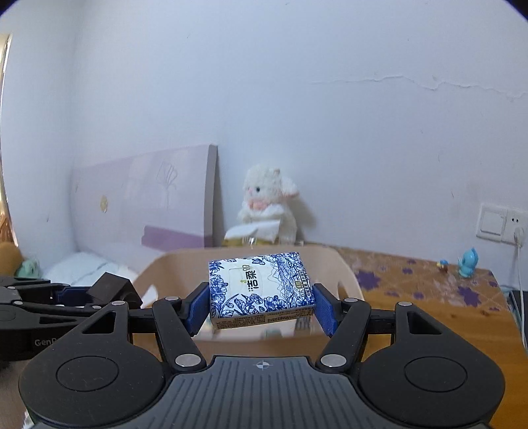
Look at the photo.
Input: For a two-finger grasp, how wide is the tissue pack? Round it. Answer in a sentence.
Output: It measures about 6 centimetres.
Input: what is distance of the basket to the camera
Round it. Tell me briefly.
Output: Approximately 33 centimetres.
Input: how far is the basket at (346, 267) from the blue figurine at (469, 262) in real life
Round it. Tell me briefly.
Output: Roughly 39 centimetres in a straight line.
